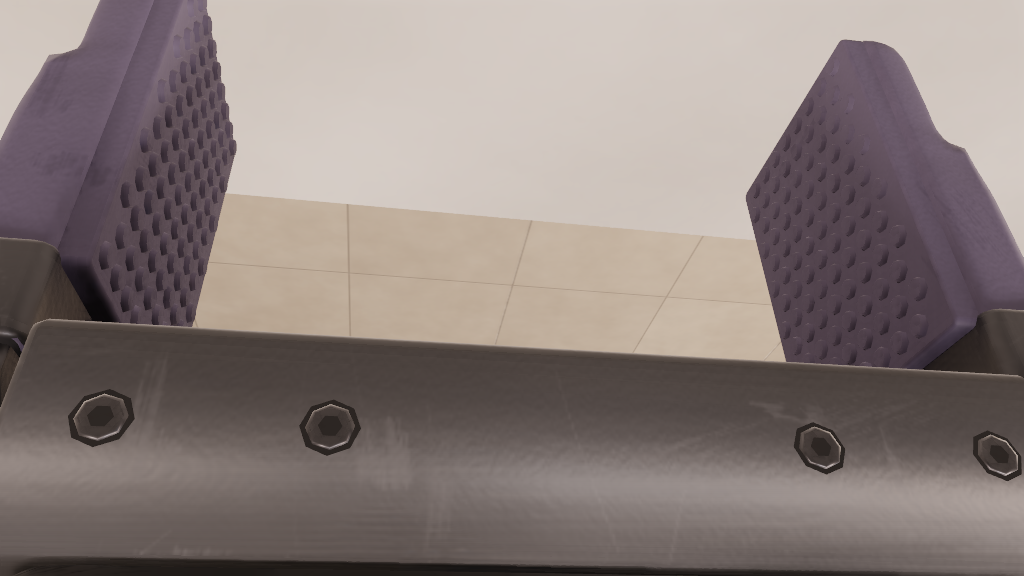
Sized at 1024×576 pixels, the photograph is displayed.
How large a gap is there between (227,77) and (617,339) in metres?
2.049

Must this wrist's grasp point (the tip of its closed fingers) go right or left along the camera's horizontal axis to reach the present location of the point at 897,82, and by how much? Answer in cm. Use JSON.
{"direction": "right", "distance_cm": 5.6}

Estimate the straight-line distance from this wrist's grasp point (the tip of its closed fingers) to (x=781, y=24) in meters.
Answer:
0.342

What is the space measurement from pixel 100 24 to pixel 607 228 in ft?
6.139

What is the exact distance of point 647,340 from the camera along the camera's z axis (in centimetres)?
241.6

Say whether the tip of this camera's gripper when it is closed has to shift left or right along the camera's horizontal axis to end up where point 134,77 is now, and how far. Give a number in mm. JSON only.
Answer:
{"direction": "left", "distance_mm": 46}

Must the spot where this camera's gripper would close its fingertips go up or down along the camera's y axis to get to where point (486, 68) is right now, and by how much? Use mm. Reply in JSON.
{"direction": "up", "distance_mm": 93}

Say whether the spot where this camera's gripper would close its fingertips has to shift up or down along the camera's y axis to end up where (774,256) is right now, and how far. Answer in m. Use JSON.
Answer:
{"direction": "down", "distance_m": 0.026}

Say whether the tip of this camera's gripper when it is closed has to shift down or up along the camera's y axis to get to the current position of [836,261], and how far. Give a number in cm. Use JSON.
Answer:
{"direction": "down", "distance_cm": 2.8}

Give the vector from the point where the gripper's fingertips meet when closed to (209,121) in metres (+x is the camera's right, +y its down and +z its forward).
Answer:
(-0.047, 0.007, -0.011)

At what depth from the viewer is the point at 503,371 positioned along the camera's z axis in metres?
0.068

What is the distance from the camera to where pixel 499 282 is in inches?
83.88

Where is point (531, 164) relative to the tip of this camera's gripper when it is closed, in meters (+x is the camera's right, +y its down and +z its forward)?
(0.012, -0.049, 0.376)

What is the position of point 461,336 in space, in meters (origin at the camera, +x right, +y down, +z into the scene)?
(-0.156, 0.150, 2.372)

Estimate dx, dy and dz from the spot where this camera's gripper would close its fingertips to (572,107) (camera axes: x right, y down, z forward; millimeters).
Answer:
(36, -77, 335)

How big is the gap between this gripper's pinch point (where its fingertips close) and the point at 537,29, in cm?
30.8

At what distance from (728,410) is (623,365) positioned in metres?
0.010

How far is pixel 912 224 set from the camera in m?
0.099

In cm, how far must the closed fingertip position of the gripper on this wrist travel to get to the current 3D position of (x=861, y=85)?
5.3

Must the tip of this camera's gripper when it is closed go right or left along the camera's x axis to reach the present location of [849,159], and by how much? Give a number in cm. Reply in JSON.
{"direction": "right", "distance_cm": 4.9}
